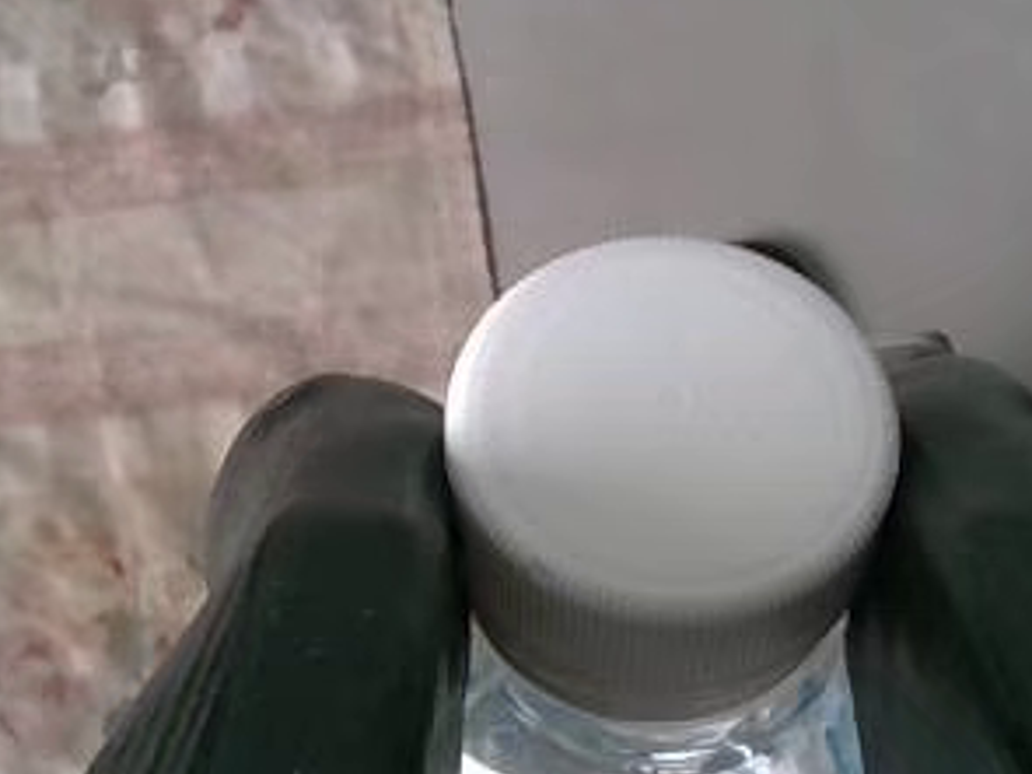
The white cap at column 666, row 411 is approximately 2.6 centimeters in width.
